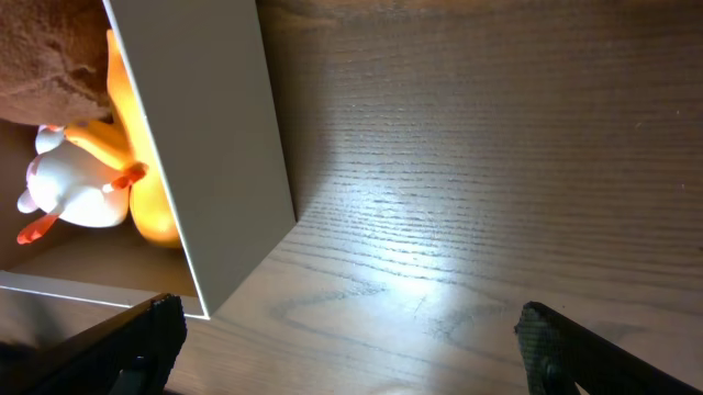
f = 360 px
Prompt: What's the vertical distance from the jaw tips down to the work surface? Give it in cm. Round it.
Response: 14 centimetres.

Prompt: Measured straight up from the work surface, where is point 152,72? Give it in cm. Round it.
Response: 9 centimetres.

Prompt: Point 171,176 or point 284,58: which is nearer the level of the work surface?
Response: Point 284,58.

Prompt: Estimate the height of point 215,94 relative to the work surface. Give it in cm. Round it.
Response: 6 centimetres.

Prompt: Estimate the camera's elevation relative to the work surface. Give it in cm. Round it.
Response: 21 centimetres.

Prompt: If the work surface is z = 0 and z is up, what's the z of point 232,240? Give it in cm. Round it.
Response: 8 centimetres.

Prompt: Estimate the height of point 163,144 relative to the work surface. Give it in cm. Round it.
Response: 10 centimetres.

